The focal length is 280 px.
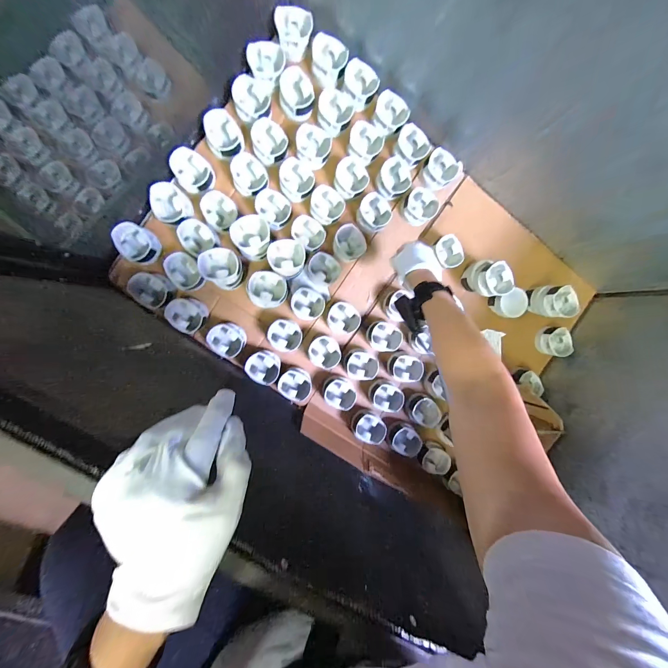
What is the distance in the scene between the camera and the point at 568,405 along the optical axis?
0.668m

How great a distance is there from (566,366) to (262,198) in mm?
847

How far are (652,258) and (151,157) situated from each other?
4.013 ft

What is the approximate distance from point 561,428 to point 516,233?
1.603ft

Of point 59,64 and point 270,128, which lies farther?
point 59,64

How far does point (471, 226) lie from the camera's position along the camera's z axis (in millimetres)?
745

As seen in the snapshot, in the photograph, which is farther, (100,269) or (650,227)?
(100,269)

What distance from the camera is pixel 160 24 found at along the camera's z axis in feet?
2.301

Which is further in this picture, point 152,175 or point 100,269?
point 152,175

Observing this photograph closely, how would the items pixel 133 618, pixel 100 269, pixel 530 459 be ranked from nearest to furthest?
1. pixel 133 618
2. pixel 530 459
3. pixel 100 269

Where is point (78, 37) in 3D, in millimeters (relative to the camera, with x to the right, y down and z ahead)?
(-622, -723, 690)

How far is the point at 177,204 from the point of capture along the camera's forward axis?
0.587 meters

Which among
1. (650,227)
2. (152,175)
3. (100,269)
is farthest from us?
(152,175)

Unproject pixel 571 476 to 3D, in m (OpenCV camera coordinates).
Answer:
(0.495, 0.297, 0.589)

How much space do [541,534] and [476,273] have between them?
61.0 cm

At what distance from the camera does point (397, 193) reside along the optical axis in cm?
65.5

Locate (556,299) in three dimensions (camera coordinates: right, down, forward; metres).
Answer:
(0.529, -0.082, 0.672)

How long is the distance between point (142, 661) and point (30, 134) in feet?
3.508

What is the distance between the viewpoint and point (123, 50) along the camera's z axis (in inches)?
28.03

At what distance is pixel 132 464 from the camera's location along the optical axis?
0.702ft

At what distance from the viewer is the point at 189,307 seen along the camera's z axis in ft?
2.040

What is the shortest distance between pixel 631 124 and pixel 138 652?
0.879m

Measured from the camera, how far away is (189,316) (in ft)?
2.083
